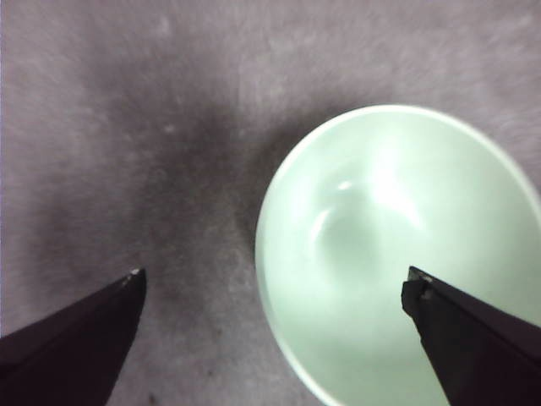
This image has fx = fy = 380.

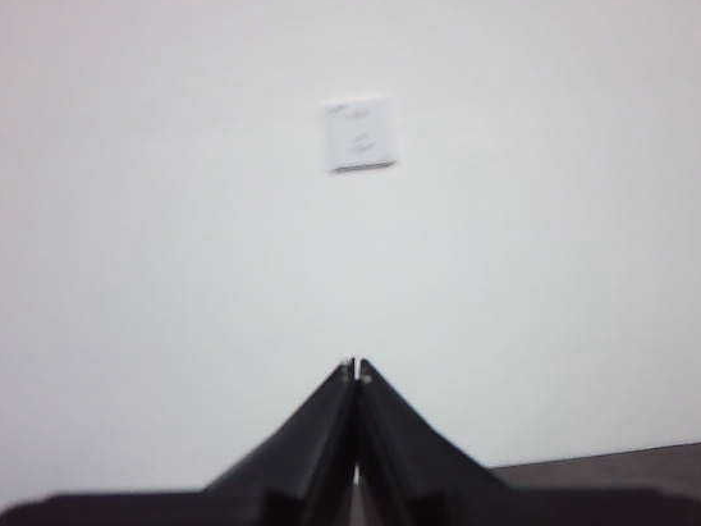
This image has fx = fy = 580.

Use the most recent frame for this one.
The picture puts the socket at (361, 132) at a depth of 843 mm.
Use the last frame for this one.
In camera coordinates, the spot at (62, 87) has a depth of 827 mm.
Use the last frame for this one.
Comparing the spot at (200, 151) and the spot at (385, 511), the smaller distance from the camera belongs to the spot at (385, 511).
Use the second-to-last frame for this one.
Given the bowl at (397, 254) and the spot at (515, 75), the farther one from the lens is the spot at (515, 75).
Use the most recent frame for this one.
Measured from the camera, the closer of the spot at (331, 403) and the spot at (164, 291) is the spot at (331, 403).
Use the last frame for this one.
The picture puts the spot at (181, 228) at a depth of 833 mm.
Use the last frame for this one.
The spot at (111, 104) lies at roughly 829 mm from the camera.
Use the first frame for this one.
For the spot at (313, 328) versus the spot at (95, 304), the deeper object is the spot at (313, 328).
